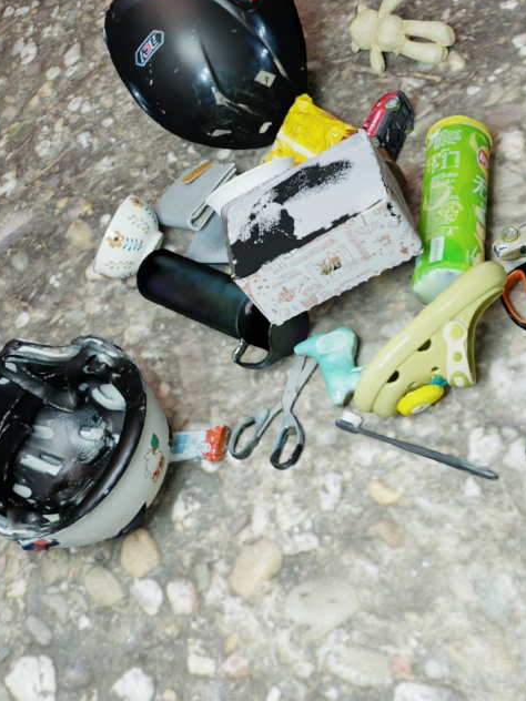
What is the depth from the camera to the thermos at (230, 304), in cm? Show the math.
Edges: (136, 272), (294, 351)
Actual size parallel to the image plane ~ 20.3 cm
Apparent size = sqrt((294 - 136)**2 + (351 - 272)**2) = 177 px
Focal length ~ 1020 px
Depth = focal length * actual size / apparent size = 1020 * 20.3 / 177 = 117.0 cm
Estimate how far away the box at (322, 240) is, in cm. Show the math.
Edges: (232, 274), (401, 190)
Actual size parallel to the image plane ~ 20.0 cm
Apparent size = sqrt((401 - 232)**2 + (274 - 190)**2) = 189 px
Depth = focal length * actual size / apparent size = 1020 * 20.0 / 189 = 107.9 cm
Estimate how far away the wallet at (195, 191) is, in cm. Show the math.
Edges: (225, 162), (172, 227)
Actual size parallel to the image plane ~ 10.9 cm
Apparent size = sqrt((225 - 172)**2 + (227 - 162)**2) = 84 px
Depth = focal length * actual size / apparent size = 1020 * 10.9 / 84 = 132.4 cm
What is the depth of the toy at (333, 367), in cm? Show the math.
Edges: (297, 344), (344, 405)
Actual size parallel to the image plane ~ 7.9 cm
Apparent size = sqrt((344 - 297)**2 + (405 - 344)**2) = 77 px
Depth = focal length * actual size / apparent size = 1020 * 7.9 / 77 = 104.6 cm
